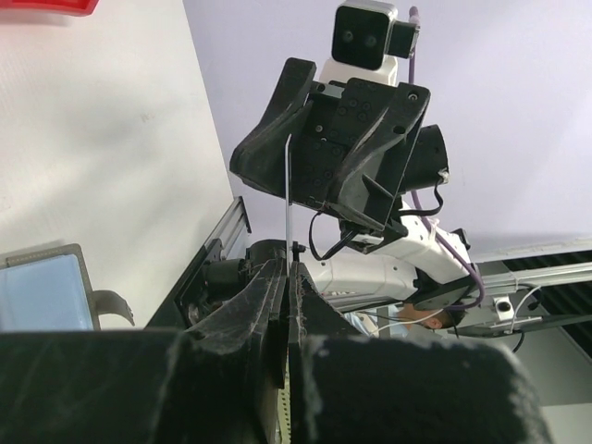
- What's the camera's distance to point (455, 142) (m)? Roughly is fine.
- 0.75 m.
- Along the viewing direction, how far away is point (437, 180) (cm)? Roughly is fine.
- 33 cm.
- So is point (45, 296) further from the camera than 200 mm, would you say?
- Yes.
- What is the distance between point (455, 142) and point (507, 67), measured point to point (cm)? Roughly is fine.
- 16 cm.
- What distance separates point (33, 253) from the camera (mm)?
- 259 mm.
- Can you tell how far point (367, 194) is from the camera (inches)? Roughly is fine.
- 9 in.
